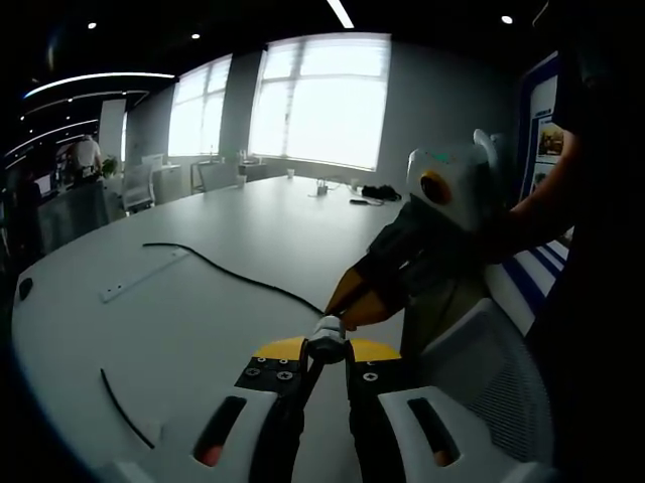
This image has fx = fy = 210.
[request] how far is the spot at pixel (x=176, y=103) from the spot at pixel (x=309, y=272) in real life
Measure in m. Number only.
[reply] 5.24
[request] What depth does the camera see the spot at pixel (x=395, y=318) at? Measure in m. Number only.
[reply] 0.40
[request] What distance is there between the spot at pixel (x=478, y=100) and the spot at pixel (x=276, y=77)? Measure in m. Number only.
[reply] 2.65
[request] How far off is the spot at pixel (x=441, y=140) from the spot at pixel (x=392, y=110)? Measure in m. Number only.
[reply] 0.64
[request] Is distance camera to the spot at pixel (x=276, y=77) smaller than 5 metres? Yes or no?
[reply] yes
[request] Which is at a greater distance from the camera, the spot at pixel (x=309, y=272) or the spot at pixel (x=392, y=110)?
[reply] spot at pixel (x=392, y=110)
